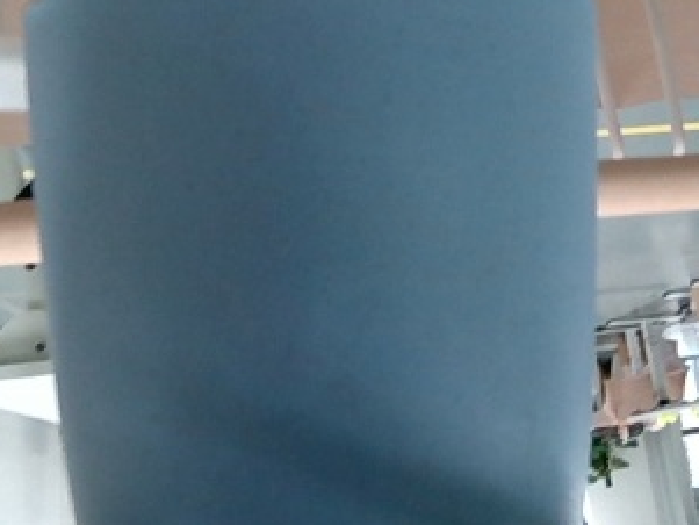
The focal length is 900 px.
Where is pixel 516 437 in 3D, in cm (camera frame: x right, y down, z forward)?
(1.8, 1.9, 9.9)

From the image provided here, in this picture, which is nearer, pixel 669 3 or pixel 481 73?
pixel 481 73

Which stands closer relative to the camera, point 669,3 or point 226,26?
point 226,26

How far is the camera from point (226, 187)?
0.283 ft

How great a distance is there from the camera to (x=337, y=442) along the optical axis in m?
0.092

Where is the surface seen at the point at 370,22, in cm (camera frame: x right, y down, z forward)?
(0.2, -2.2, 8.3)

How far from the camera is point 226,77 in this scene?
8.4cm

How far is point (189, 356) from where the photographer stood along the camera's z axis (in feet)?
0.301

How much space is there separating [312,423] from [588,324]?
0.037 meters

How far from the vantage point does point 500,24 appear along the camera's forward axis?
88mm

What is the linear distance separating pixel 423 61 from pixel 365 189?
0.044 feet

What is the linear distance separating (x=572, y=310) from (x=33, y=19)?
6.7cm

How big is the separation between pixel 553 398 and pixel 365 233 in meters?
0.032

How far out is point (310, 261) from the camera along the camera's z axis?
8.8 cm

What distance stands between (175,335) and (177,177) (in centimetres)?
1.6

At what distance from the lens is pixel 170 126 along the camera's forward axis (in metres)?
0.086

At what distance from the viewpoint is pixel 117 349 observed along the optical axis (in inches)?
3.76

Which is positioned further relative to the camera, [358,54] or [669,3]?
[669,3]

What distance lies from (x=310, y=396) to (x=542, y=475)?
3.0cm

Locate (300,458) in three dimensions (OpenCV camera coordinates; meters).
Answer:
(-0.005, 0.020, 0.092)

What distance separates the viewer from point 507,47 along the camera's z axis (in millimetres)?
89
